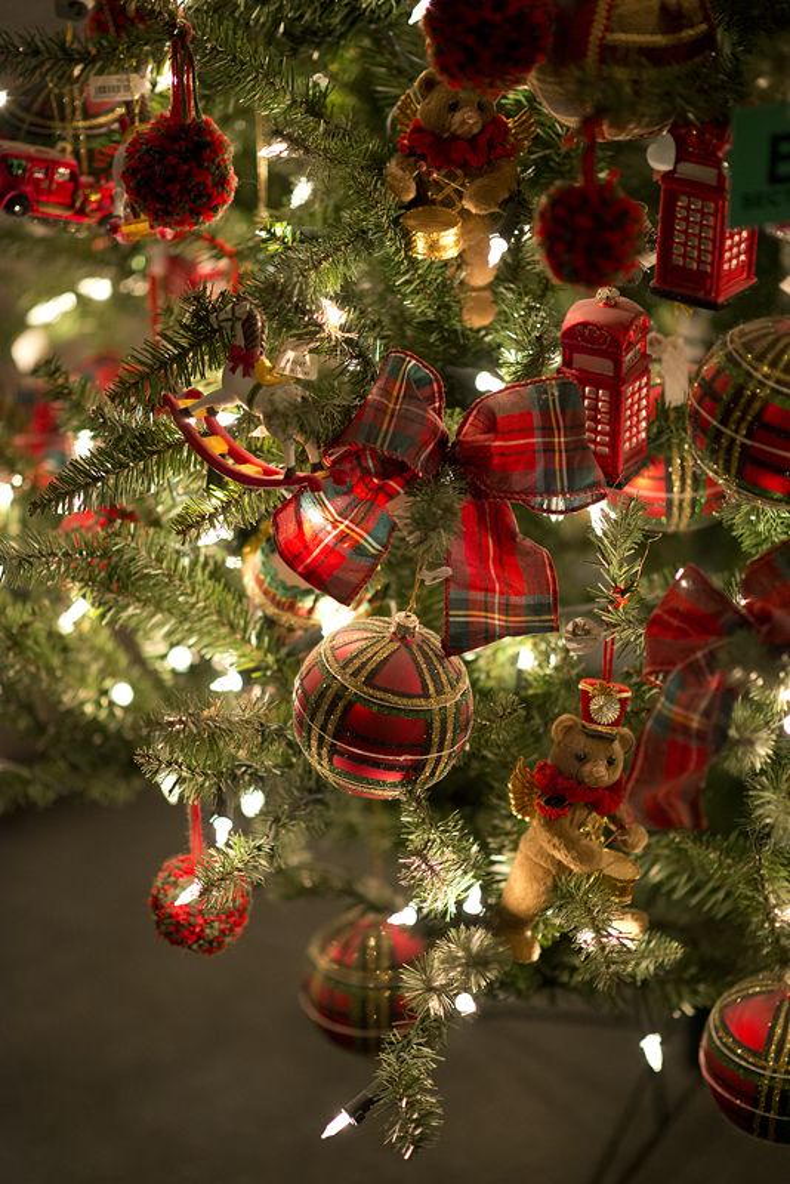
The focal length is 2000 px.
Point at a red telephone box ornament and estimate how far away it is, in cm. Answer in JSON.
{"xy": [611, 378], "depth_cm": 85.8}
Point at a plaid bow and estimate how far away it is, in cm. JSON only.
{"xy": [494, 475], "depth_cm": 84.3}
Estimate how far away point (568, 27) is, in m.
0.76
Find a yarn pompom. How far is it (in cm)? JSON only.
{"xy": [179, 172], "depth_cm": 85.5}
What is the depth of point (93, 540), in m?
1.03
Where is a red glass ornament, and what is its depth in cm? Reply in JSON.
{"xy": [358, 979], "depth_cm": 117.4}
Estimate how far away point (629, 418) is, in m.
0.87
